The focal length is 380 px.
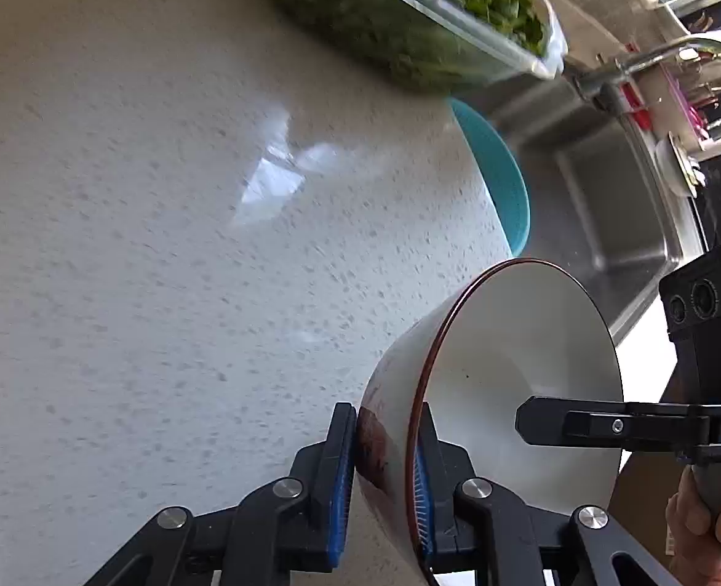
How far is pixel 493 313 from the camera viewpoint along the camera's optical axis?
139mm

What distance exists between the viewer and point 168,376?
15.9cm

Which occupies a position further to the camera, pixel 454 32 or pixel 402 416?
pixel 454 32

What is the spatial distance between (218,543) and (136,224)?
0.156m

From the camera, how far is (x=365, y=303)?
216mm

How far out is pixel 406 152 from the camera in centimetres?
25.6

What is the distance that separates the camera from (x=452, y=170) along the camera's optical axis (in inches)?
10.86

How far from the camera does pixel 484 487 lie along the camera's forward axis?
0.072m

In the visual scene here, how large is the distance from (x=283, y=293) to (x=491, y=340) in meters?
0.106

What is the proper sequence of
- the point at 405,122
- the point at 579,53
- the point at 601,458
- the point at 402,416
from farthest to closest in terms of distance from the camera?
the point at 579,53 > the point at 405,122 > the point at 601,458 > the point at 402,416

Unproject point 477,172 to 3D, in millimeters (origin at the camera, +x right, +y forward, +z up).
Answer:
(93, 290, 100)

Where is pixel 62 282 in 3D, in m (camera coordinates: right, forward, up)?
(-0.142, 0.140, 0.009)

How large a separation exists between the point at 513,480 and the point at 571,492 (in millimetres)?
28

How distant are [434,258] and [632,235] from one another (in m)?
0.841

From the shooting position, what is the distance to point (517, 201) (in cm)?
57.3

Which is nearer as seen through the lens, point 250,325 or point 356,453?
point 356,453

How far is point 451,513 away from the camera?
6.8cm

